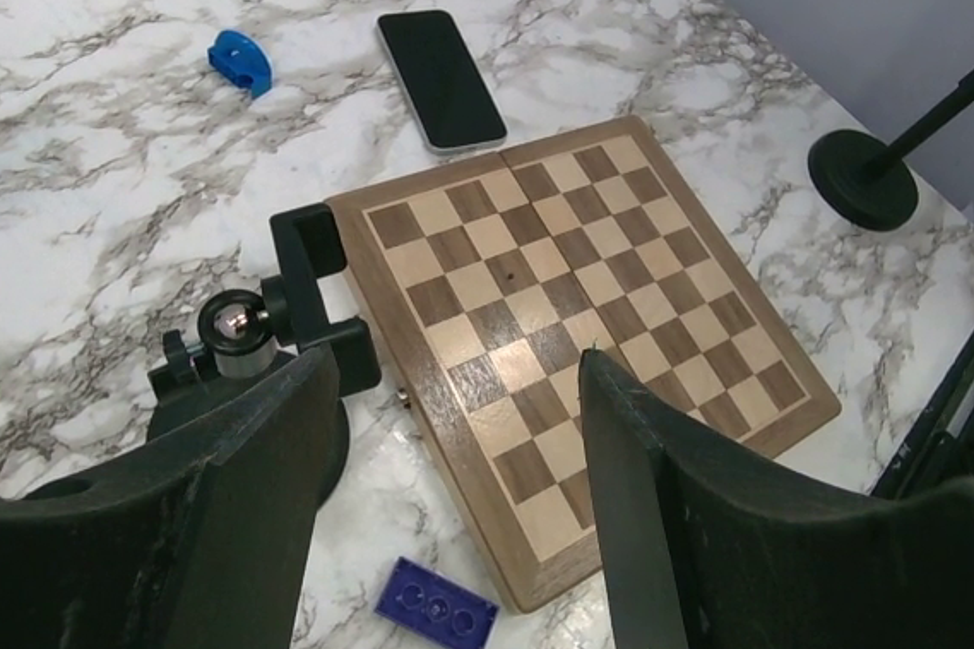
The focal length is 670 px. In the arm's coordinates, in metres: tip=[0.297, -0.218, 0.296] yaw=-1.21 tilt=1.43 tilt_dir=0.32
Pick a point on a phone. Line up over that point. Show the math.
Phone: pixel (452, 103)
Going straight down, the gripper lands at: (353, 561)
Gap right in the image ≈ 0.044 m
Gap up in the image ≈ 0.349 m
Image right, in the arm's axes = (cos(yaw), sin(yaw)) = (cos(-1.21), sin(-1.21)) = (0.353, -0.936)
Image up, in the arm's axes = (-sin(yaw), cos(yaw)) = (0.936, 0.353)
Move = gap right * image right + gap up * image up = 0.044 * (0.353, -0.936) + 0.349 * (0.936, 0.353) = (0.342, 0.082) m
Target = tip + move = (0.297, -0.218) + (0.342, 0.082) = (0.639, -0.136) m
Length of the move = sqrt(0.342^2 + 0.082^2) = 0.352 m
Lined up to begin with (within 0.02 m)? 0.352 >= 0.02, so no
